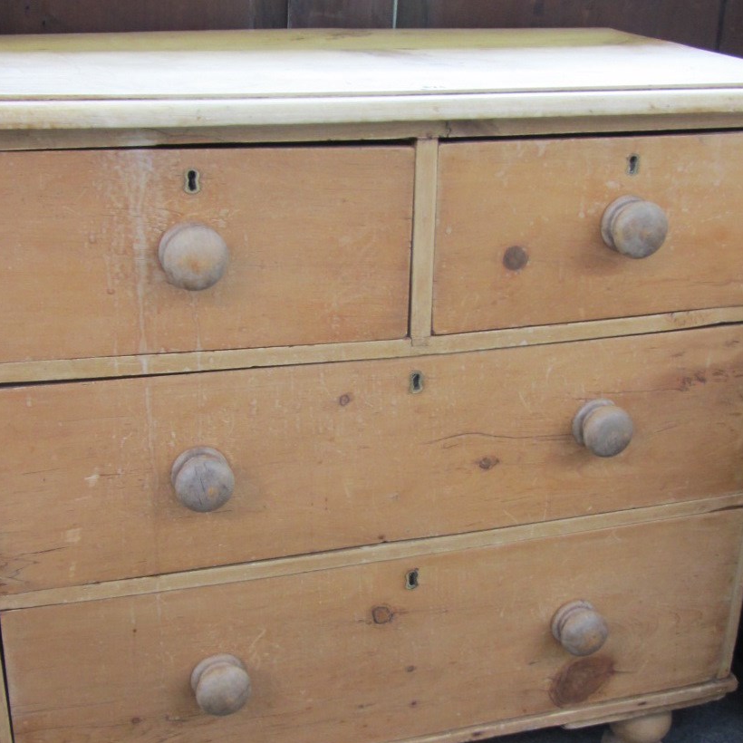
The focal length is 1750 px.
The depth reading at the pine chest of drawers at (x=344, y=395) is 1.78 metres.
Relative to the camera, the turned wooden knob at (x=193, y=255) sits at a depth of 1.63 metres.
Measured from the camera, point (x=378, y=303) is 1.74 metres away.
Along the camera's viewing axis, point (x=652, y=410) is 1.90 metres out.
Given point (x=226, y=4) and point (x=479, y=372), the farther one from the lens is point (x=226, y=4).
